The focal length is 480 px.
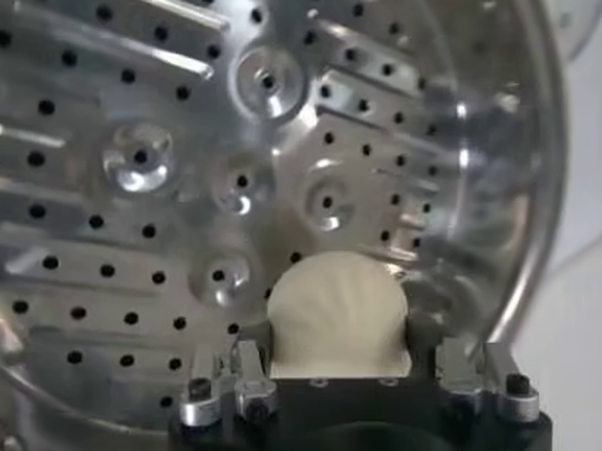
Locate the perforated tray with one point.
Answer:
(142, 166)

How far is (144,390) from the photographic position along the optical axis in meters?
0.256

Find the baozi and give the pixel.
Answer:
[339,318]

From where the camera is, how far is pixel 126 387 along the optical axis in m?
0.253

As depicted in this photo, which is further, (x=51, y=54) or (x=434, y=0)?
(x=434, y=0)

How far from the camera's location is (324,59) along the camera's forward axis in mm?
253

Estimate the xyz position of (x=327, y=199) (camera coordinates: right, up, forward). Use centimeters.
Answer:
(1.5, 1.5, 27.5)

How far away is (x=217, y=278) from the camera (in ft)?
0.846

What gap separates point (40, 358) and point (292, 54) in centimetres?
19.3

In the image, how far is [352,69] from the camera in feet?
0.857

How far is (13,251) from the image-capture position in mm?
220

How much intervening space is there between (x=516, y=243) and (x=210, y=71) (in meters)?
0.183

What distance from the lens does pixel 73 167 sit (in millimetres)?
221

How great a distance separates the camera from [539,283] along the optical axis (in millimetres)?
248

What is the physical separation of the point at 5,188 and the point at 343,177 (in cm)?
16.4

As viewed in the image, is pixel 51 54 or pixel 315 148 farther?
pixel 315 148

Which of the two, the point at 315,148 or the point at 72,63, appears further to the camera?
the point at 315,148

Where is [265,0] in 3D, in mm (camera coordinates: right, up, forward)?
(-17, 109, 234)

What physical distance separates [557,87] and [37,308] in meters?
0.268
